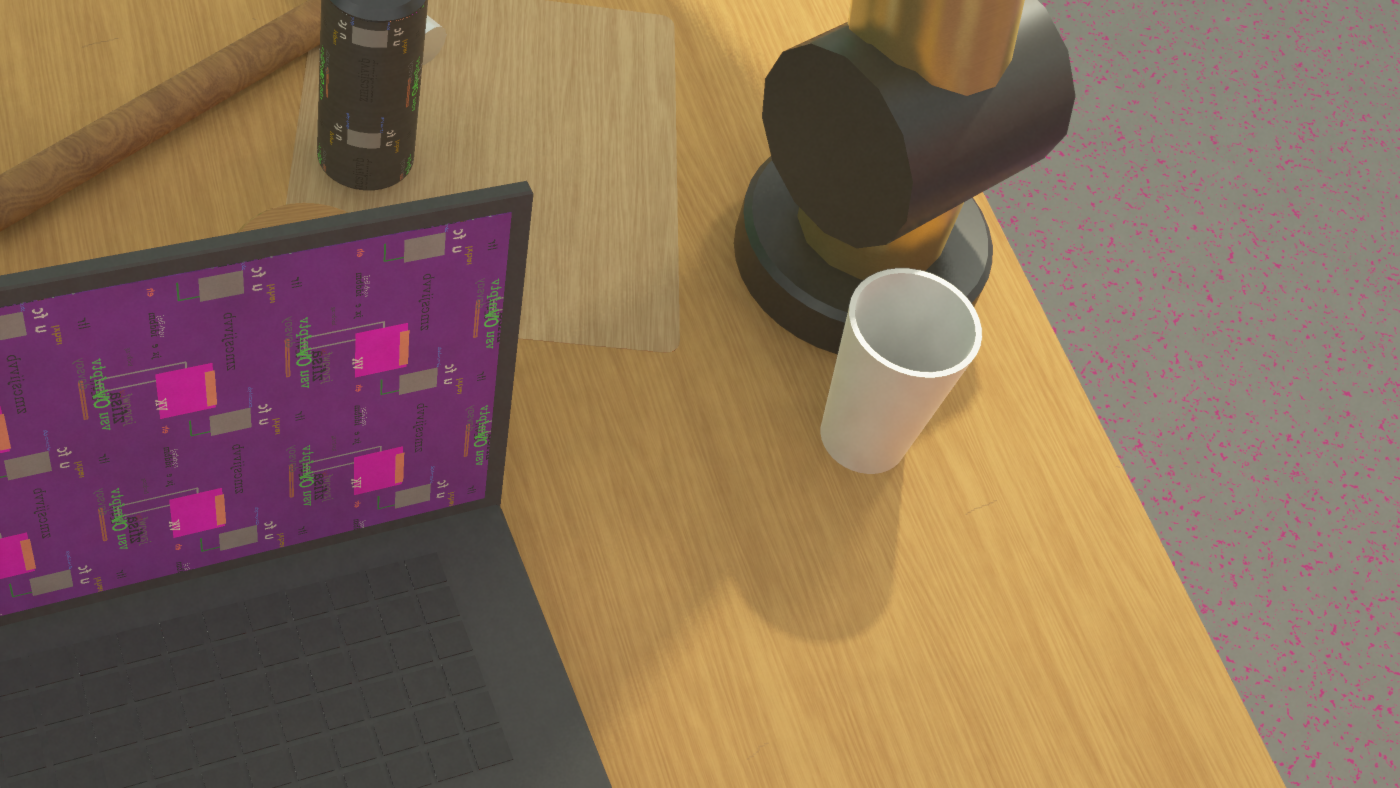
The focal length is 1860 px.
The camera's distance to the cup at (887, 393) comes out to 90.3 centimetres.
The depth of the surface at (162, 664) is 82.4 centimetres.
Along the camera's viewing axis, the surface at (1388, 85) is 238.1 centimetres out.
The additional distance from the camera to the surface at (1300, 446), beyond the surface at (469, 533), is 110.6 centimetres.
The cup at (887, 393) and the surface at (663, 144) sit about 25.6 centimetres from each other.
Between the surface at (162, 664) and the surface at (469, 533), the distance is 15.4 centimetres.
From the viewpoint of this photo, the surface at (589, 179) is 105.5 centimetres away.
